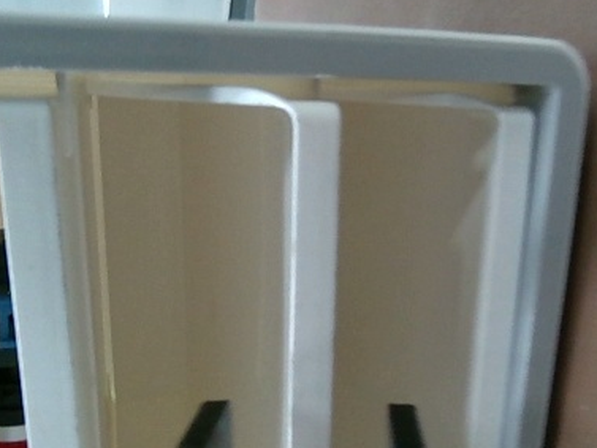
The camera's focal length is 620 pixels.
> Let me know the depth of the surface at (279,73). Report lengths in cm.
~15.1cm
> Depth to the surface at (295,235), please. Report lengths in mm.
~164mm
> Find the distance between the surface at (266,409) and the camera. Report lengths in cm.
~19.8cm
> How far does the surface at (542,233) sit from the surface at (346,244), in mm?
~74mm
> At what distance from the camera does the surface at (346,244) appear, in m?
~0.232m
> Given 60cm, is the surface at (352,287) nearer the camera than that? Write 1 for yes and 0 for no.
1
